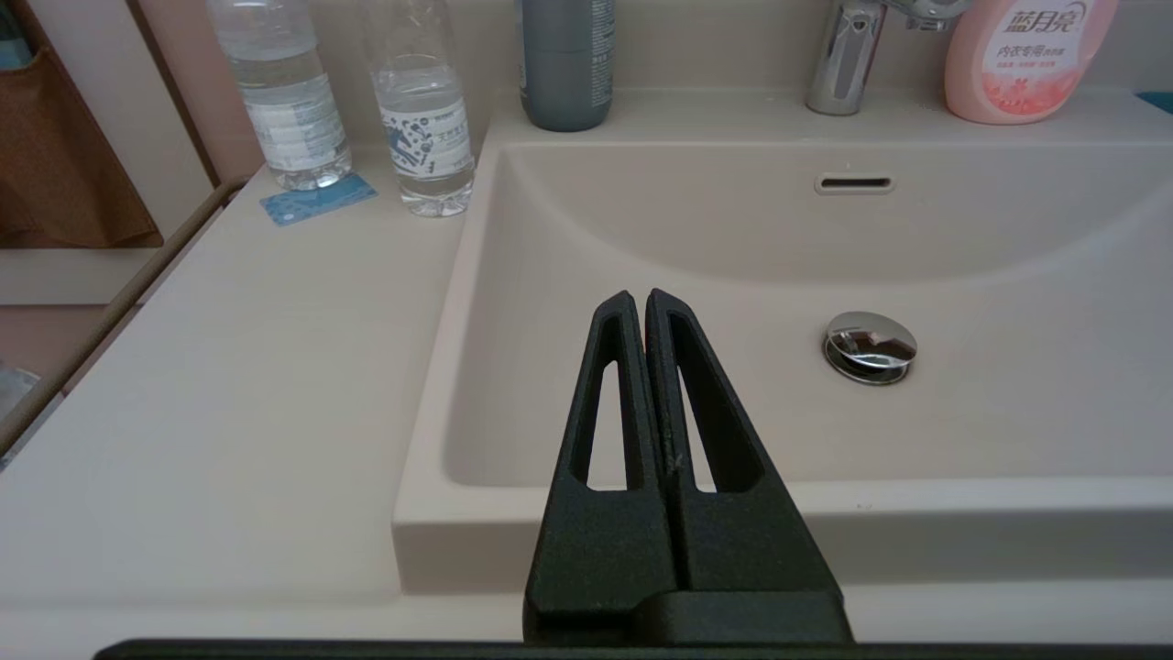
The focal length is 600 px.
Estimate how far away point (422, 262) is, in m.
0.429
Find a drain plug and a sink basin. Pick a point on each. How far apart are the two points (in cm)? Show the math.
Drain plug: at (869, 345), depth ≈ 44.8 cm
Sink basin: at (898, 456), depth ≈ 38.4 cm
Gap across the image ≈ 7.3 cm
Depth gap = 44.8 - 38.4 = 6.4 cm
Total distance = √(gap across the image² + depth gap²) = √(7.3² + 6.4²) = 9.7 cm
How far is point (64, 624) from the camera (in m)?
0.248
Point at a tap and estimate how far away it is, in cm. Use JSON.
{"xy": [832, 70], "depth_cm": 47.9}
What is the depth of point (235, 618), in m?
0.249
